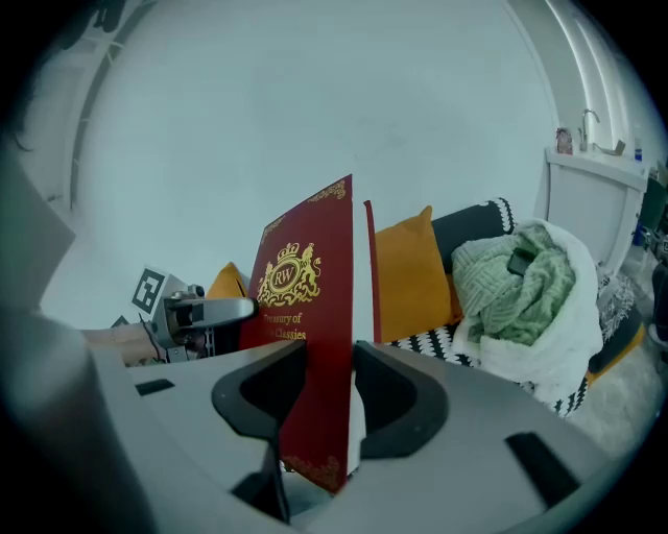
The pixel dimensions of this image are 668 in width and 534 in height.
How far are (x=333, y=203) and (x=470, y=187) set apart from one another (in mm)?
588

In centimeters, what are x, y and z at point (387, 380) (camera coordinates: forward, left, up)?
(6.6, -2.6, -5.7)

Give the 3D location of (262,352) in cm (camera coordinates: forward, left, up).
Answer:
(7.7, 4.0, -4.8)

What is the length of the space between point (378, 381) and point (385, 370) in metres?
0.013

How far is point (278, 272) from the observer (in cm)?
15.1

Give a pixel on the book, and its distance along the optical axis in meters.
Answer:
(308, 304), 0.122 meters

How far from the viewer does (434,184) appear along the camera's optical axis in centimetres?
43.0

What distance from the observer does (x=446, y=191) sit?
0.437m

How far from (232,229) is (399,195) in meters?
0.614

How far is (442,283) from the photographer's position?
15.67 inches

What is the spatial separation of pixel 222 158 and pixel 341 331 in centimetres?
62.5

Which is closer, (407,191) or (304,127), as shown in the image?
(304,127)

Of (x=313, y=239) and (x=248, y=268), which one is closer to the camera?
(x=313, y=239)

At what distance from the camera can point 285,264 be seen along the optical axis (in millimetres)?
149

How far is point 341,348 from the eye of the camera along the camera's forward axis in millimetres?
101

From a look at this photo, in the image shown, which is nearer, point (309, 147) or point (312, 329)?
point (312, 329)

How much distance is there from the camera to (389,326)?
0.459 meters

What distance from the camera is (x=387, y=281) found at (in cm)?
37.8
